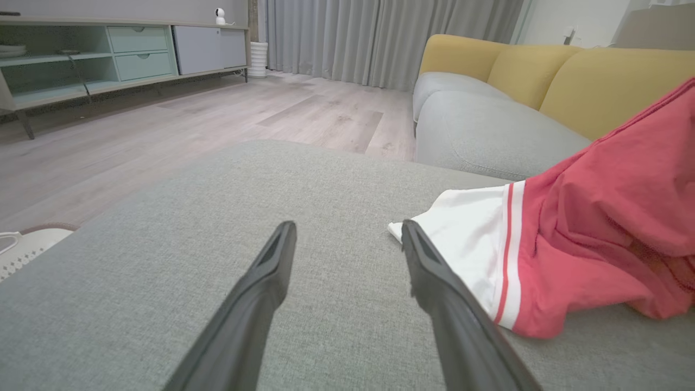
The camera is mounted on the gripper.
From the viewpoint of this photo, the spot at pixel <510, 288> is 199 millimetres away.
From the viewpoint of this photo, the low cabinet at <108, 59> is 1413 millimetres away.
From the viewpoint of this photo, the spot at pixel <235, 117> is 1719 millimetres away.
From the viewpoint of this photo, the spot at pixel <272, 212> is 280 millimetres away.
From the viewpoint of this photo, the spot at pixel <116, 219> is 267 millimetres away.
